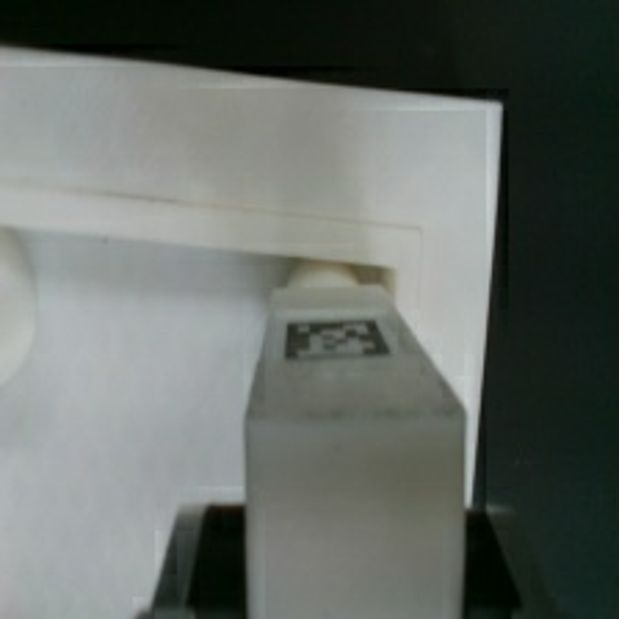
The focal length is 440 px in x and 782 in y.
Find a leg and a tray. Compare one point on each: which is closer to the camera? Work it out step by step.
Leg: at (346, 429), depth: about 6.1 cm
Tray: at (167, 263), depth: about 15.0 cm
Depths: 6.1 < 15.0
Answer: leg
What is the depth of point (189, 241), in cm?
12.2
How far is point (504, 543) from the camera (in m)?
0.077
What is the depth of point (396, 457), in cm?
6.2
